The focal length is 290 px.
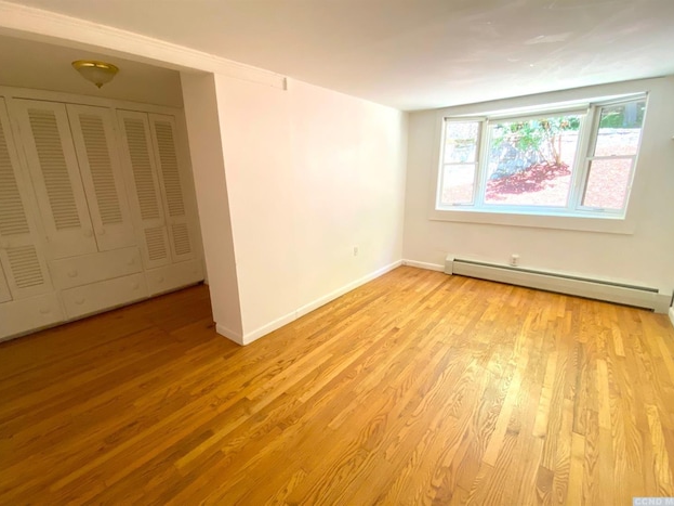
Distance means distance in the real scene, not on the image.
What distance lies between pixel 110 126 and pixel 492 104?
168 inches

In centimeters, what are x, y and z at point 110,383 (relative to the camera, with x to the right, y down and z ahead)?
(-163, 93, 210)

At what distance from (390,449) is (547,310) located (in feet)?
8.15

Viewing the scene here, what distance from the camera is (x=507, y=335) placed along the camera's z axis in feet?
8.54

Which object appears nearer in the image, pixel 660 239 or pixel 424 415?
pixel 424 415

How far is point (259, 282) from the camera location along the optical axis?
255 centimetres

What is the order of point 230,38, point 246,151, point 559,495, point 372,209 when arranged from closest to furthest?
point 559,495
point 230,38
point 246,151
point 372,209

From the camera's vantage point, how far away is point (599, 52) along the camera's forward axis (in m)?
2.03

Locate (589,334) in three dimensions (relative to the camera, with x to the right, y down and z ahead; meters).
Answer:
(2.26, 0.73, 2.58)

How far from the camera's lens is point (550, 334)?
8.51 ft

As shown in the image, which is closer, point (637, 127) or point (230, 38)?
point (230, 38)

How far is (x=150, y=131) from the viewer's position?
3274 millimetres

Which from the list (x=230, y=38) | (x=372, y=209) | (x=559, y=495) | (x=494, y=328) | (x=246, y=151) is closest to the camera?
(x=559, y=495)

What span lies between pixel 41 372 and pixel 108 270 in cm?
119

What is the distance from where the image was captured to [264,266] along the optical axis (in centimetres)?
257

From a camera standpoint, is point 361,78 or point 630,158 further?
point 630,158

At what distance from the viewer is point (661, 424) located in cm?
165

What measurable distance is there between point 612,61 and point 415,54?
1589 millimetres

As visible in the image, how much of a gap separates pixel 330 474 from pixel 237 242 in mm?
1668

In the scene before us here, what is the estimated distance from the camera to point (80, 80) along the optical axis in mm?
2397

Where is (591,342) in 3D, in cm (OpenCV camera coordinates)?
(217, 76, 245)

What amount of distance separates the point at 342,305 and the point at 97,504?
233 cm

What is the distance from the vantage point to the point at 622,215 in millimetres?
3094
